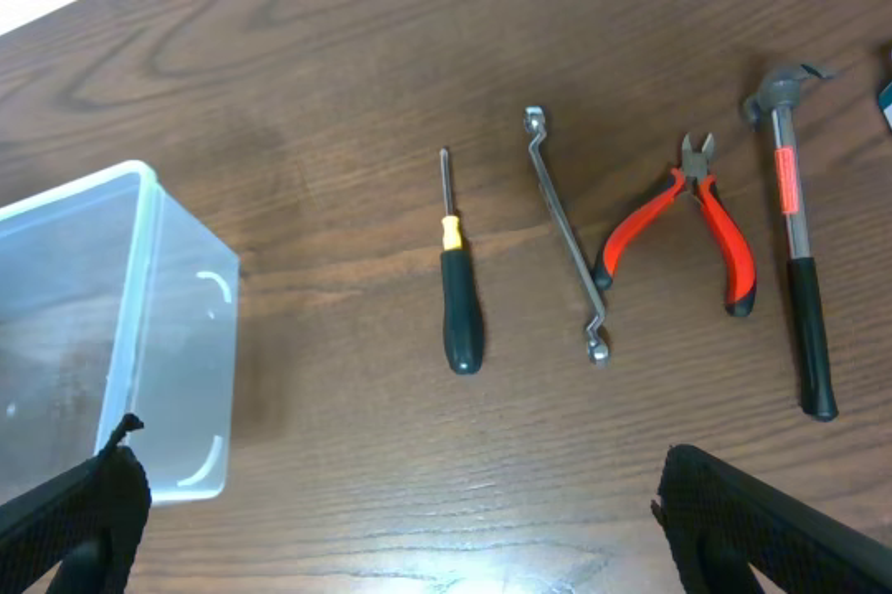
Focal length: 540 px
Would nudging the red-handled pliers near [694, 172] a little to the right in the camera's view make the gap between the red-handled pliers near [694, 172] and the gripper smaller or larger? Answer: larger
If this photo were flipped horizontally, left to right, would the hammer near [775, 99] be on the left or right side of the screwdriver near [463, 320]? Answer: left
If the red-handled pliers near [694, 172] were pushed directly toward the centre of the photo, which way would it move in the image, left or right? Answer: left
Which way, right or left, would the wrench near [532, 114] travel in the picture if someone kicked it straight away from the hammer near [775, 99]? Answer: left
